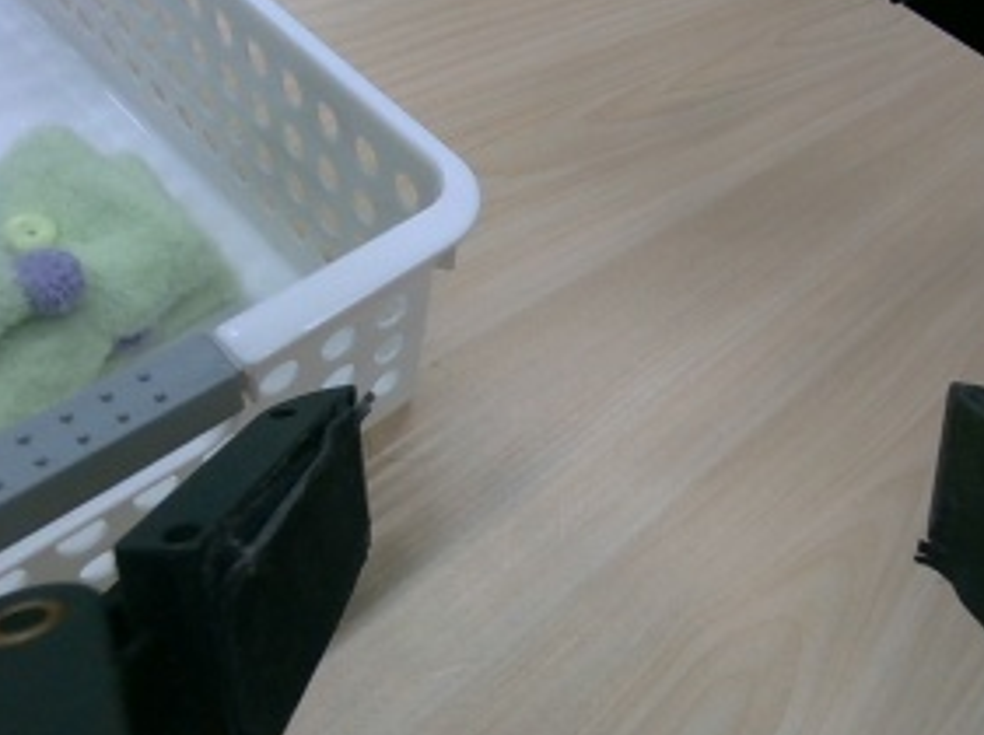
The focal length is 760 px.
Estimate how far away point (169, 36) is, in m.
0.22
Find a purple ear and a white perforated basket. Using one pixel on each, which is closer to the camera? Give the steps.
Purple ear: at (47, 267), depth: about 17.1 cm
White perforated basket: at (131, 47), depth: about 24.3 cm
Depths: 17.1 < 24.3
Answer: purple ear
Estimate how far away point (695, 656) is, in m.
0.20
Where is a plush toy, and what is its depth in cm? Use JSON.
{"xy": [124, 274], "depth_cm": 18.5}
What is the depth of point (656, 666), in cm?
19.2
